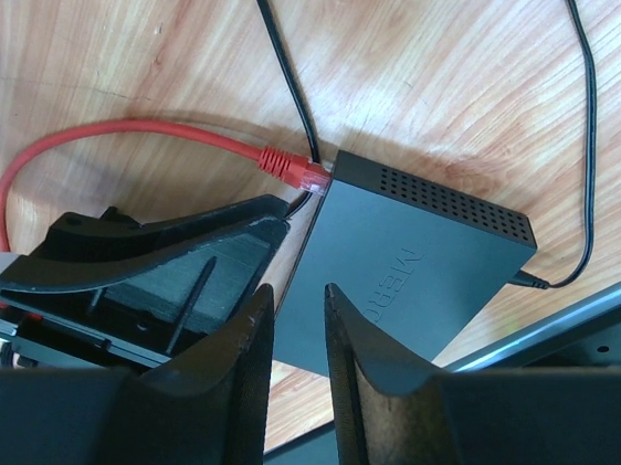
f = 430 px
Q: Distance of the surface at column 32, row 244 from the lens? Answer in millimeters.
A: Approximately 297 mm
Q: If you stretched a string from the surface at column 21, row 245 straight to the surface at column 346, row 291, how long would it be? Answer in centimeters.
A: Approximately 24 cm
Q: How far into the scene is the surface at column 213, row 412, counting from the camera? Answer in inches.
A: Approximately 2 in
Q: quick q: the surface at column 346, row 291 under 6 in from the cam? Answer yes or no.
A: No
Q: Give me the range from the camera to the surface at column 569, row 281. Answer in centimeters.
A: Approximately 22 cm
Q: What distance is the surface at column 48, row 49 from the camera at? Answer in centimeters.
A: Approximately 20 cm
